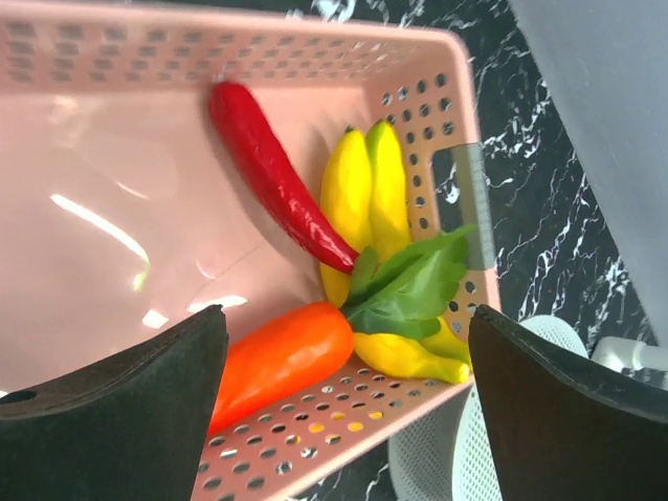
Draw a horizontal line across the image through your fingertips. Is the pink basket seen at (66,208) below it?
No
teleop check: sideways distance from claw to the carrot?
Left by 36mm
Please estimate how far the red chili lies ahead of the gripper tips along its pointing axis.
110mm
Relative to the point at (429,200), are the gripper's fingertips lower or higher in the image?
Lower
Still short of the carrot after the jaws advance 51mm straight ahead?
No
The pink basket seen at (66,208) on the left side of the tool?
Yes
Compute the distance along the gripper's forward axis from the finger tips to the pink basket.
77mm
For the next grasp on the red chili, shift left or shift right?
Left
